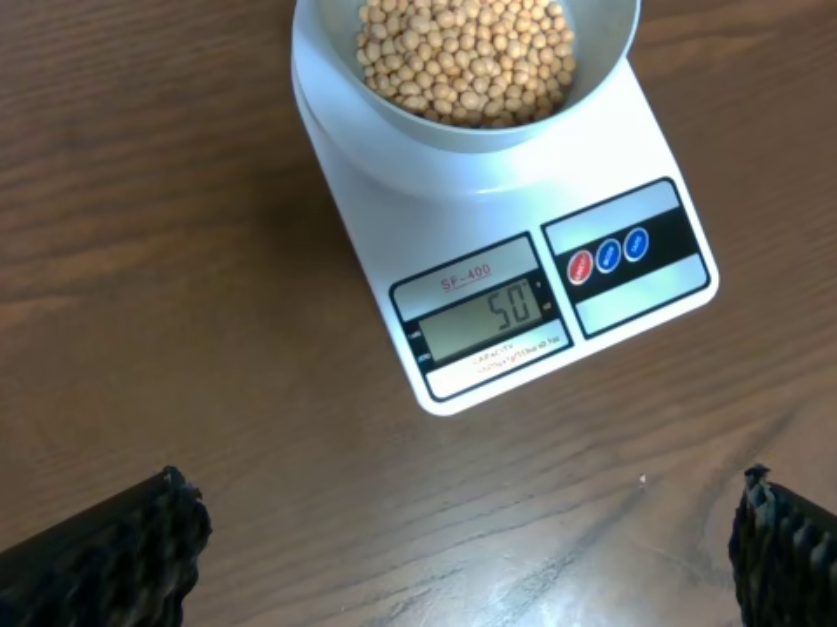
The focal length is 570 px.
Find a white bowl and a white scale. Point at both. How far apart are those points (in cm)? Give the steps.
White bowl: at (466, 67), depth ≈ 22.6 cm
White scale: at (356, 201), depth ≈ 24.3 cm
Gap in the image plane ≈ 6.9 cm
Depth gap = 24.3 - 22.6 = 1.7 cm
Distance = √(gap in the image plane² + depth gap²) = √(6.9² + 1.7²) = 7.1 cm
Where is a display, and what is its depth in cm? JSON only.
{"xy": [487, 314], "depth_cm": 24.9}
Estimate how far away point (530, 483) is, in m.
0.259
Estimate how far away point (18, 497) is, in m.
0.238
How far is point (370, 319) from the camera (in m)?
0.263
